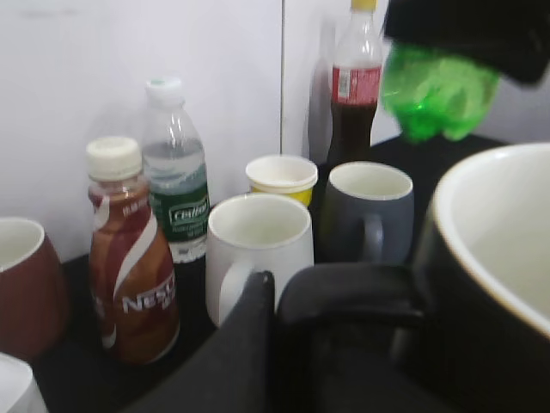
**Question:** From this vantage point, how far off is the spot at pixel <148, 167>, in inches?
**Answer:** I'd estimate 14.5in.

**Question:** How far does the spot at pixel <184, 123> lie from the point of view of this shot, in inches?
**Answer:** Maybe 14.6in.

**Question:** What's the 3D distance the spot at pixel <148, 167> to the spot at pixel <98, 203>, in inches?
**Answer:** My estimate is 4.6in.

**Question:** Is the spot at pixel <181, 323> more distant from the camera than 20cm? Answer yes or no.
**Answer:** Yes

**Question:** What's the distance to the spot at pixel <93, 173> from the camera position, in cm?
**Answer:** About 24.9cm from the camera.

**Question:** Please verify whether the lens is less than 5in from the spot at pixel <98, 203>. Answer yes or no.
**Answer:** No

